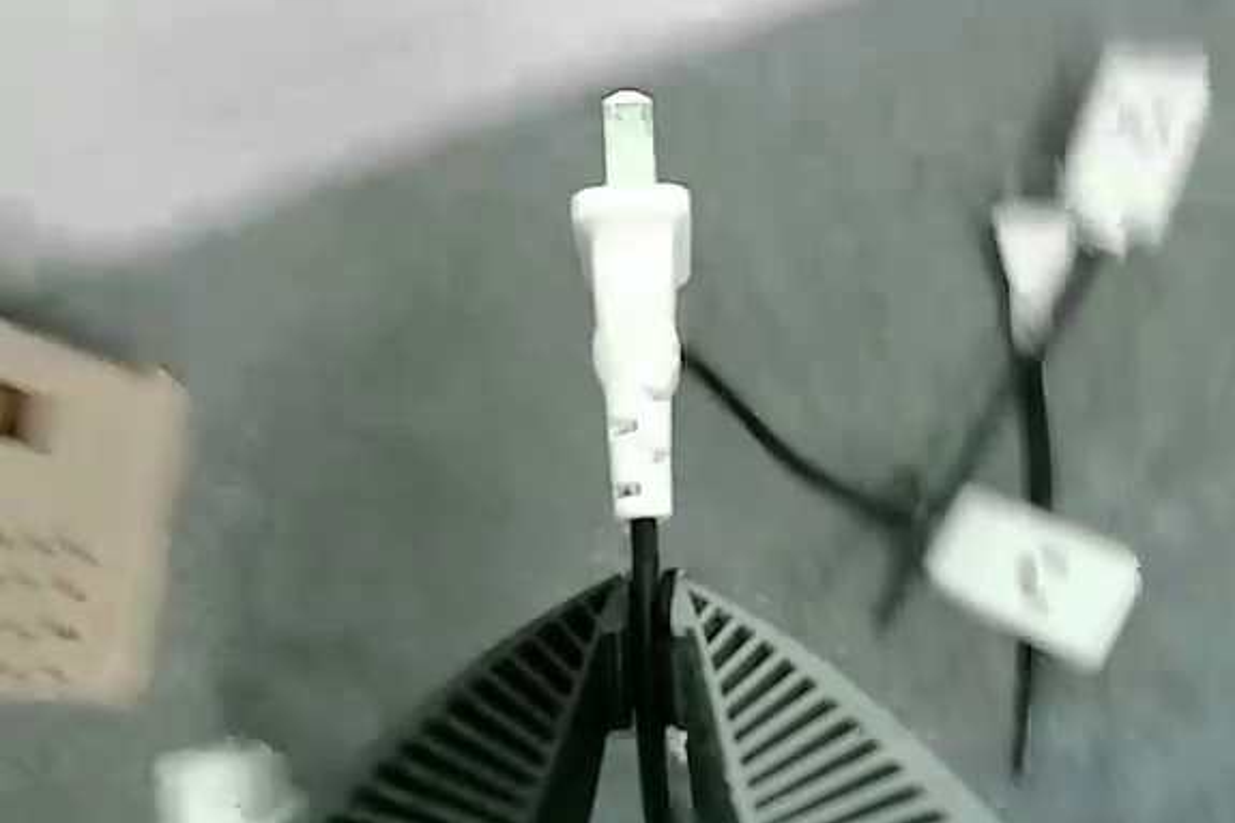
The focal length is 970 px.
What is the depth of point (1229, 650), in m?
0.257
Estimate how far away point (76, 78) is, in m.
0.388
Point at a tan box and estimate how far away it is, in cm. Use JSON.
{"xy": [76, 516], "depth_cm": 38.4}
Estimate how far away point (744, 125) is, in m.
0.357
